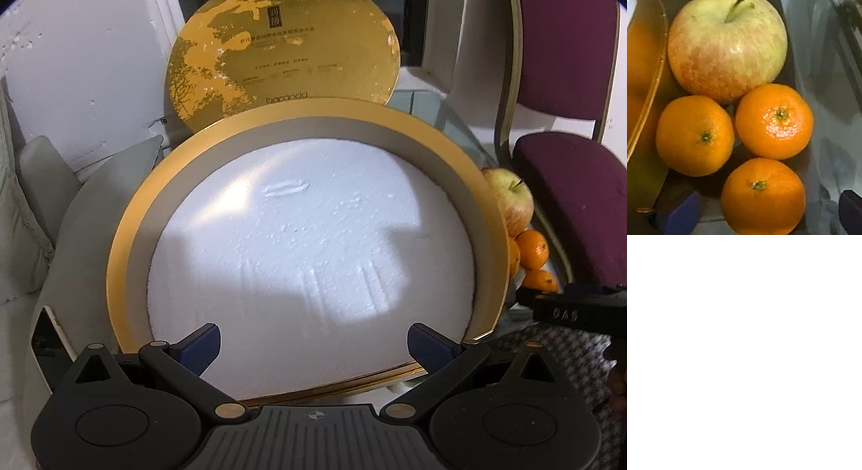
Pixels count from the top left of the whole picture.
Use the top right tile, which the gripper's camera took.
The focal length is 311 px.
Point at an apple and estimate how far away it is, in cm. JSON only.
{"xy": [727, 45], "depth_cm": 16.8}
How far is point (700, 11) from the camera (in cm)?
17.8
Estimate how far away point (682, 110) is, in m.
0.172
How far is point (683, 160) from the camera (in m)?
0.171
